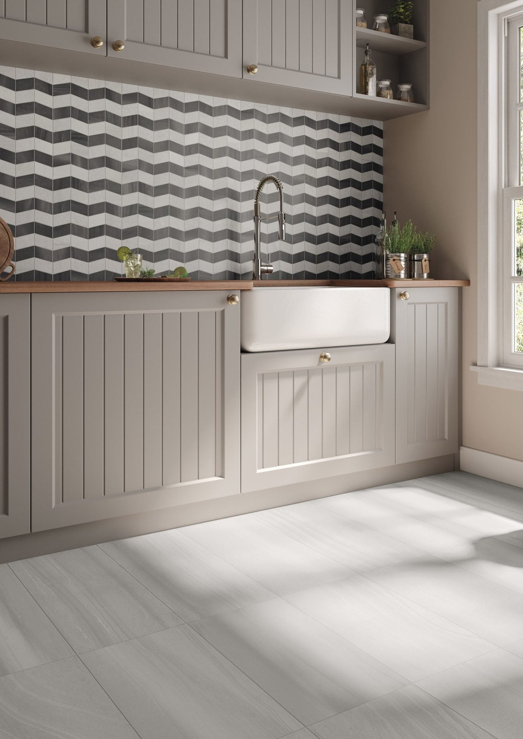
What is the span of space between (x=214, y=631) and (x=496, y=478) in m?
2.00

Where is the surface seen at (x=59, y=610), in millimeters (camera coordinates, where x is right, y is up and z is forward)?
(-590, -706, 2213)

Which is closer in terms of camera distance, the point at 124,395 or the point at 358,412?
the point at 124,395

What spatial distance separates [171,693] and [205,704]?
99 millimetres

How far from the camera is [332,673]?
1.80 metres

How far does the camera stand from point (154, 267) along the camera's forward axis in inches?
138

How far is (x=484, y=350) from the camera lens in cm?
361

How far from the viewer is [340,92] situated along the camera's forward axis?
3540 mm

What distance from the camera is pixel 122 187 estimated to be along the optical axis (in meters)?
3.39

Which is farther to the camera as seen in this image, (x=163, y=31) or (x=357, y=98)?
(x=357, y=98)

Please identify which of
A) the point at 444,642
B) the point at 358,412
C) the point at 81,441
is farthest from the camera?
the point at 358,412

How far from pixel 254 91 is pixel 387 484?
1909mm

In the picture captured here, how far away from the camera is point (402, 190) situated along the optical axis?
407 cm

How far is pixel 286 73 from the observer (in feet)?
11.0

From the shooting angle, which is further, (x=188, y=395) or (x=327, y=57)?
(x=327, y=57)

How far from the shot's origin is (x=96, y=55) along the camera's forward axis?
9.61 feet

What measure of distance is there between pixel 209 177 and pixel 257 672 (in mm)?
2434

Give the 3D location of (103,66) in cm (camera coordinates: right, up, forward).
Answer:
(-62, 119, 309)

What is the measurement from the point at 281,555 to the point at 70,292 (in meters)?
1.16

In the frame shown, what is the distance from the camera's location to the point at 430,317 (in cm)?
362

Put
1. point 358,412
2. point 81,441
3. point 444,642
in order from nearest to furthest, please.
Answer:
1. point 444,642
2. point 81,441
3. point 358,412

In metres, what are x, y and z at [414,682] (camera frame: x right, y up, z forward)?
(0.36, -0.74, 1.75)

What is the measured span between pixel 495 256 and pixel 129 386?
1882mm
